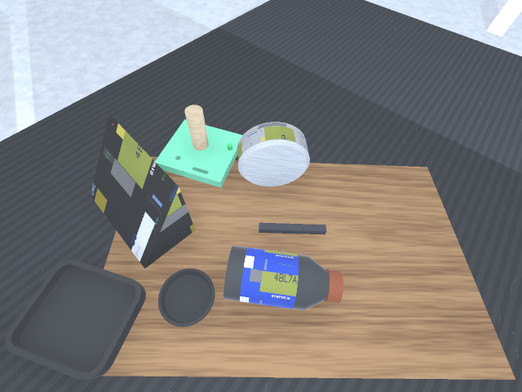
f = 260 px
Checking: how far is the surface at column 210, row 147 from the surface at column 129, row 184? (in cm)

12.3 cm.

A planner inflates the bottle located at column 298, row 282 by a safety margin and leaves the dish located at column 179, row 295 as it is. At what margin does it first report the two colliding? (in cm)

1.1 cm.

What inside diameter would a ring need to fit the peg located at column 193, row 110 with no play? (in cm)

2.1 cm.

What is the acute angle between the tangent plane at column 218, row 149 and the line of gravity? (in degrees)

90°.

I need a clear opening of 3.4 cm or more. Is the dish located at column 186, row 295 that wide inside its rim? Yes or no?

Yes.

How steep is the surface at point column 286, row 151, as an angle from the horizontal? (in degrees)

90°.

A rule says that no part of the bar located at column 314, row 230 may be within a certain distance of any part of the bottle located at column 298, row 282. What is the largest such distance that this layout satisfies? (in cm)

3.4 cm.

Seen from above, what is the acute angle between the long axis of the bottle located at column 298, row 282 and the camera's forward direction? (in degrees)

87°.

